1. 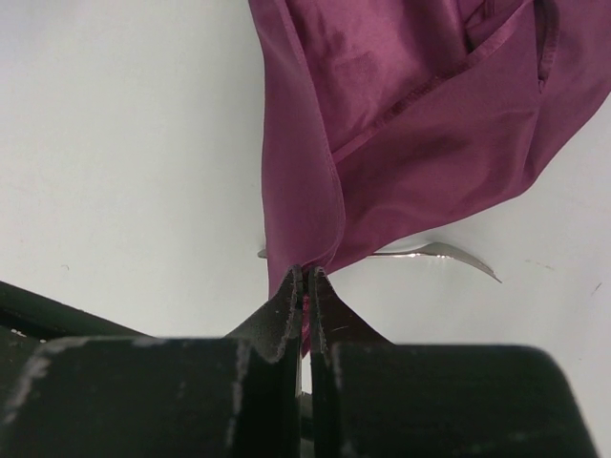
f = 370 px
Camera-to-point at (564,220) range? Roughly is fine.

The camera sees the point at (564,220) at a depth of 30 cm.

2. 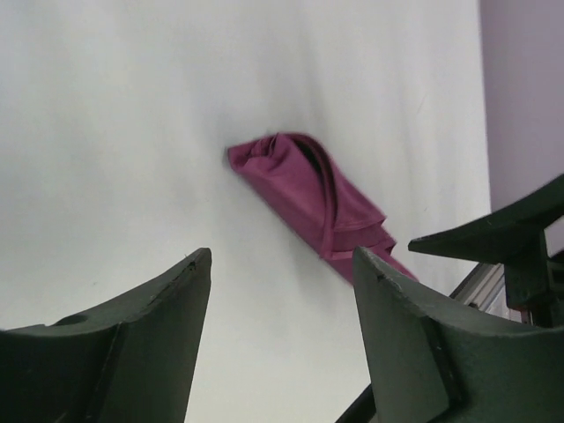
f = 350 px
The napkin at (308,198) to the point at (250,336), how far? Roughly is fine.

The direct distance between the napkin at (308,198) and the point at (250,336) works out to 12 cm.

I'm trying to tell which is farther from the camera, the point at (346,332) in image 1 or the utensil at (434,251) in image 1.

Between the point at (346,332) in image 1 and the utensil at (434,251) in image 1, the one lying at greater depth is the utensil at (434,251) in image 1.

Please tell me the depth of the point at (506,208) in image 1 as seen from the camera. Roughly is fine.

Relative to the camera, the point at (506,208) in image 1 sits at a depth of 30 cm.

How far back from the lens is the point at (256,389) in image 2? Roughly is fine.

The z-distance from the camera to the point at (256,389) in image 2 is 29 cm.

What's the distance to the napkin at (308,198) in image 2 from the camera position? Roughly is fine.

The distance from the camera to the napkin at (308,198) in image 2 is 27 cm.

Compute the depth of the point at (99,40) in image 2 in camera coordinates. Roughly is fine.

The range from the camera to the point at (99,40) in image 2 is 19 cm.

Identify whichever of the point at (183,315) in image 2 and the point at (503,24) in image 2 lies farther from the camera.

Between the point at (503,24) in image 2 and the point at (183,315) in image 2, the one that lies farther from the camera is the point at (503,24) in image 2.

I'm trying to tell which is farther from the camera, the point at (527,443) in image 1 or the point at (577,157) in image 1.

Out of the point at (527,443) in image 1 and the point at (577,157) in image 1, the one further from the camera is the point at (577,157) in image 1.

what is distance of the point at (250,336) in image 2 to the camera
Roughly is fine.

The camera is separated from the point at (250,336) in image 2 by 28 cm.

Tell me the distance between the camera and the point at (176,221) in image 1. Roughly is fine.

Measured from the camera, the point at (176,221) in image 1 is 33 cm away.

